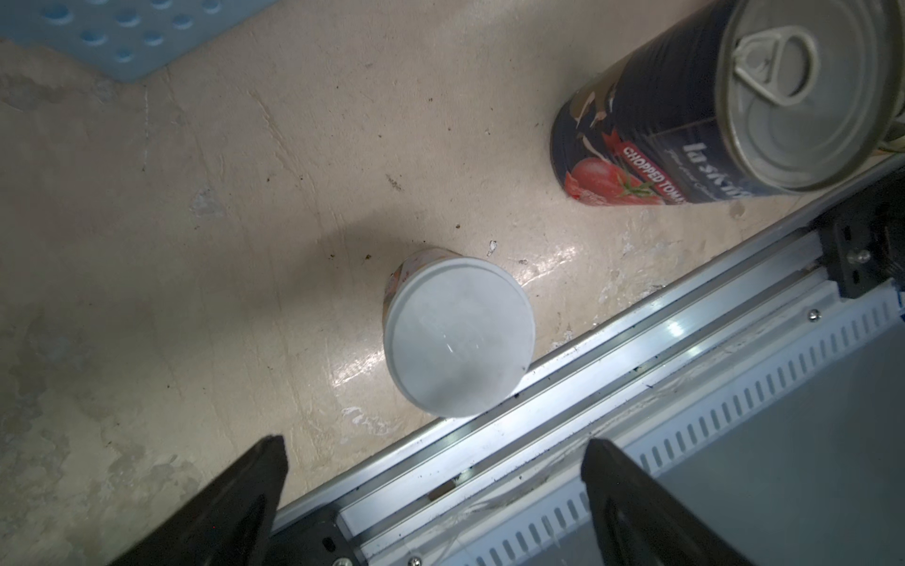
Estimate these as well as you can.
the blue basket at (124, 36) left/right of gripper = left
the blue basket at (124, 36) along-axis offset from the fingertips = 9.9 cm
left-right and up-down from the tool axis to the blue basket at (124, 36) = left: 13.3 cm, up: 11.2 cm
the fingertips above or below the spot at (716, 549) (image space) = above
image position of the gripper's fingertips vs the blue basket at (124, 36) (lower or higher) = lower
